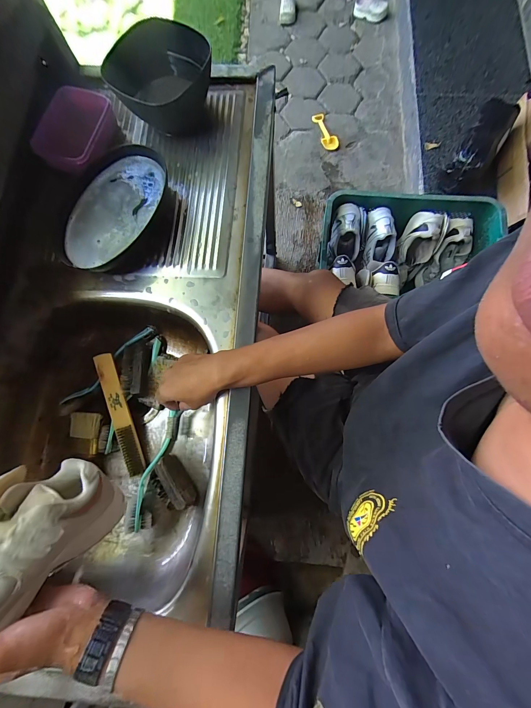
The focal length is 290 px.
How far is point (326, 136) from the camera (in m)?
1.372
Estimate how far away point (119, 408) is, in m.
0.519
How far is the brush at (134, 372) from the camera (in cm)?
54.7
